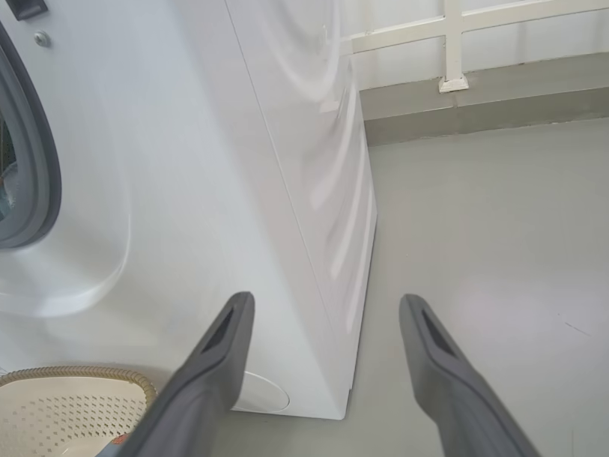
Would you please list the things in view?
In view are a white front-loading machine, a cream perforated basket, a pale railing, a grey floor and two grey gripper fingers.
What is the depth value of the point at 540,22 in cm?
94.4 centimetres
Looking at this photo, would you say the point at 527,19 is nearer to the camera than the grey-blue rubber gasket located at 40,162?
Nope
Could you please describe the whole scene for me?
A white appliance with a round opening edged in grey fills the left side, with a cream perforated basket in the lower left corner. A smooth grey floor stretches across the right, ending at a low ledge with a pale railing. Two grey gripper fingers reach in from the bottom of the view.
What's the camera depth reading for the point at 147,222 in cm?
26.0 centimetres
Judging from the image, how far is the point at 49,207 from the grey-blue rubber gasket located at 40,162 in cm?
4.9 centimetres
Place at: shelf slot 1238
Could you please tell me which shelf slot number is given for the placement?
The shelf slot number given is 1238.
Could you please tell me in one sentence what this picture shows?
The picture shows a gripper's two grey fingers in front of a white front-loading washing machine on a grey floor.
